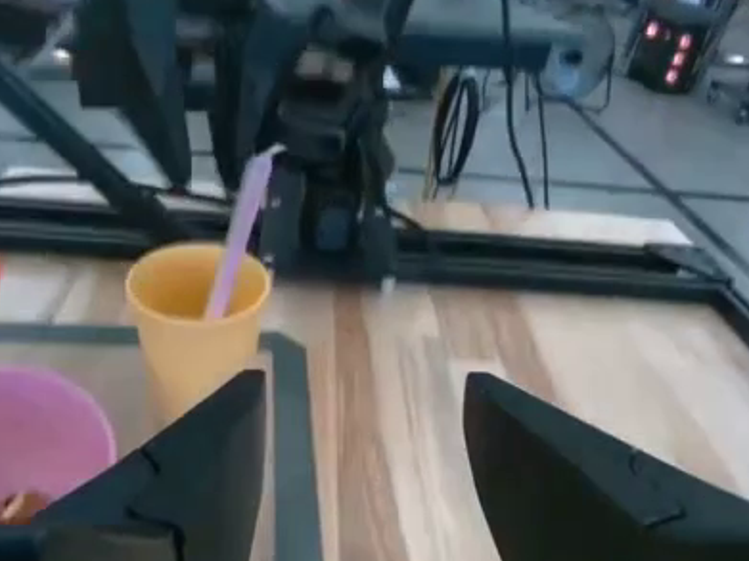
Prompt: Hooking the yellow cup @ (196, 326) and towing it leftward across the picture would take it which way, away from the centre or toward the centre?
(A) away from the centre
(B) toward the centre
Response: A

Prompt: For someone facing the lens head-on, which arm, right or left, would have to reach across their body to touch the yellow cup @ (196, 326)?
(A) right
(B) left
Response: B

